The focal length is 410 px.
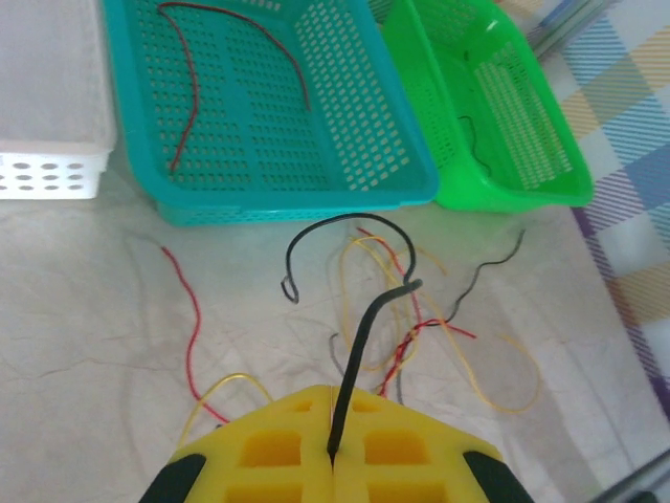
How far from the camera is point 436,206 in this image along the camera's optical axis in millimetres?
532

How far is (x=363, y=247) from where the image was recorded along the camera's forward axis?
445mm

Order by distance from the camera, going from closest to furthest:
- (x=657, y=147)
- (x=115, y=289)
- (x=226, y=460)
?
(x=226, y=460), (x=115, y=289), (x=657, y=147)

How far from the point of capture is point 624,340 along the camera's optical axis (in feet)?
2.08

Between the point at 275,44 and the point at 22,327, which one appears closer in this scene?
the point at 22,327

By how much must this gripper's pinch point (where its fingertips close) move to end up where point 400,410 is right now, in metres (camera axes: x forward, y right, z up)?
(-0.015, 0.013, 0.006)

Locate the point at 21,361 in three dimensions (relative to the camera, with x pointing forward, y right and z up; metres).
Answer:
(0.263, -0.199, -0.070)

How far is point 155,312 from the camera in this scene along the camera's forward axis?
1.033 ft

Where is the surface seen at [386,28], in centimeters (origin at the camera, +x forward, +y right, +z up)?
(57.2, 8.1, 31.4)

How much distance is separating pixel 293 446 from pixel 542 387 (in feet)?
1.71

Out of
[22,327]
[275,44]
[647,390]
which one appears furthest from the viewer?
[647,390]

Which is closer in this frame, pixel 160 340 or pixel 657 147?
pixel 160 340

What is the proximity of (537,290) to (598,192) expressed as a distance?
1.041 feet

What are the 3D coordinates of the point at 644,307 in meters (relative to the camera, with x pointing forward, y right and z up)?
(0.694, 0.539, -0.093)

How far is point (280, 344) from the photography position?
13.96 inches

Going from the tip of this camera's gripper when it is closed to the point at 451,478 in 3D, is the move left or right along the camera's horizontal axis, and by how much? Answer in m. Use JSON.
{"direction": "right", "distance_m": 0.016}

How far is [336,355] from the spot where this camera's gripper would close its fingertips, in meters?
0.29

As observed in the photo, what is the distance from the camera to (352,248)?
43.6 cm

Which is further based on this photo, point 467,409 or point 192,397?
point 467,409

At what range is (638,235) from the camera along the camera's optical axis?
2.294ft

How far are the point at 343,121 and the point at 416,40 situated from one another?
0.15 meters

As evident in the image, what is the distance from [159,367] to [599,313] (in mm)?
633

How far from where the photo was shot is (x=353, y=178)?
0.44 metres

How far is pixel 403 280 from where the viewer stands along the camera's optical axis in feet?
1.48

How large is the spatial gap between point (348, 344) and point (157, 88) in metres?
0.30

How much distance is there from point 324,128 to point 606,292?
539 millimetres

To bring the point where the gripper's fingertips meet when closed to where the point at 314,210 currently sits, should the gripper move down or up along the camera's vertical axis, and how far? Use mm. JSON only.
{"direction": "up", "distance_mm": 66}
